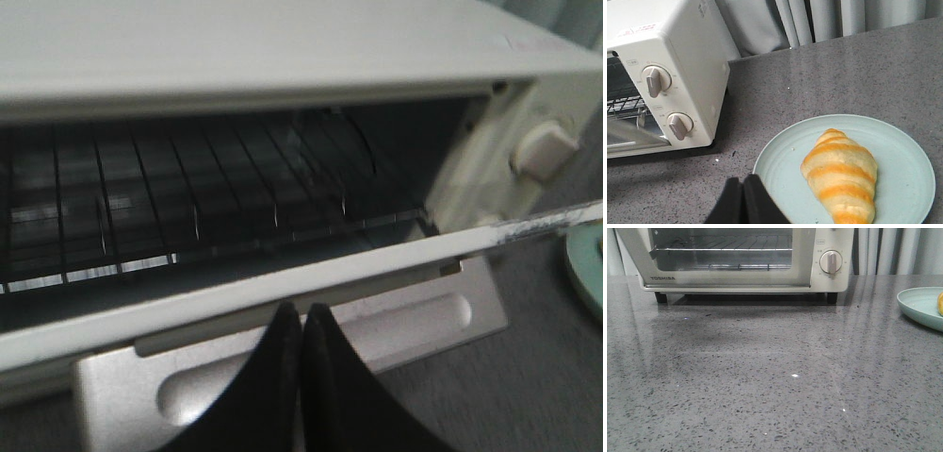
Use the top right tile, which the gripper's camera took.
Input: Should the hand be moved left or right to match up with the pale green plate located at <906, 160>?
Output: Right.
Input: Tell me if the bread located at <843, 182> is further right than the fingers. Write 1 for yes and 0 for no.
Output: 1
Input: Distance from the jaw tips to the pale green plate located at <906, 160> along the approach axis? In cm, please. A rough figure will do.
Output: About 23 cm.
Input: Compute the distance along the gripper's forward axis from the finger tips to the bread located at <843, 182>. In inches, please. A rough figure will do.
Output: Roughly 7 in ahead of the tips.
